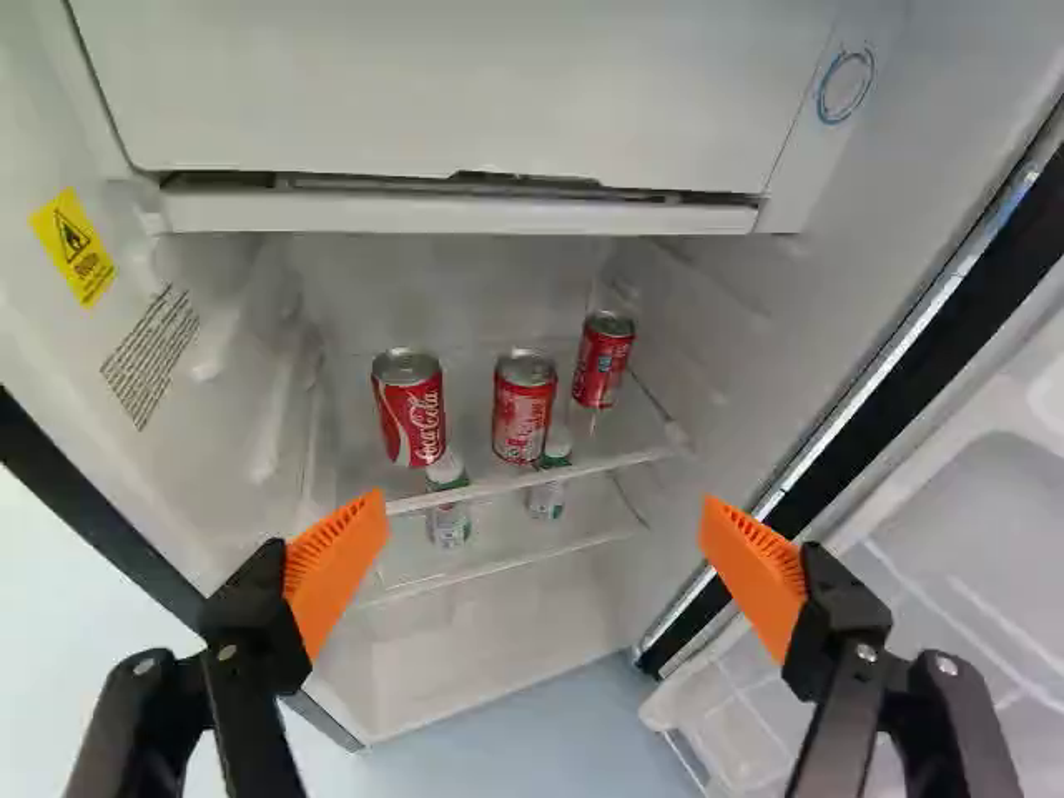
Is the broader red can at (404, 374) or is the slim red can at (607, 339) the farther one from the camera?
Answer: slim red can
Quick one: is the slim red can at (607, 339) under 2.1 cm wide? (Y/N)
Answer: N
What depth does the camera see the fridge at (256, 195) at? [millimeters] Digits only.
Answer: 172
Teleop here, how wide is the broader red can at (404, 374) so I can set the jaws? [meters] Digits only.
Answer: 0.051
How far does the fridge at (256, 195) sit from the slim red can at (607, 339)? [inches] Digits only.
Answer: 12.2
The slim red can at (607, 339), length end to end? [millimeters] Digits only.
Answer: 109
